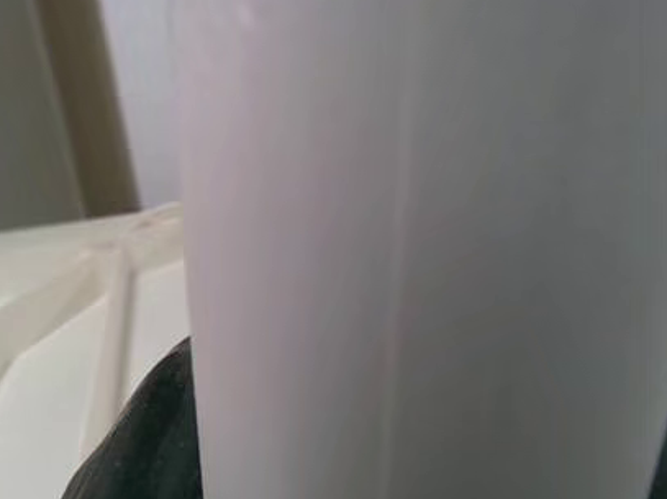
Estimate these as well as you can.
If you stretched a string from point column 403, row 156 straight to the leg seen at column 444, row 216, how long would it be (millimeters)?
About 6 mm
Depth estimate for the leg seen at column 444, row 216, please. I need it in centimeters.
About 5.0 cm
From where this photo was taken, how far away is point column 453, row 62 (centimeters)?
About 4.6 cm
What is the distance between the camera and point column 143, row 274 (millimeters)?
About 423 mm
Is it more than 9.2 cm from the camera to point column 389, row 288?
No
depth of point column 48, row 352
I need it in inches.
About 12.7 in
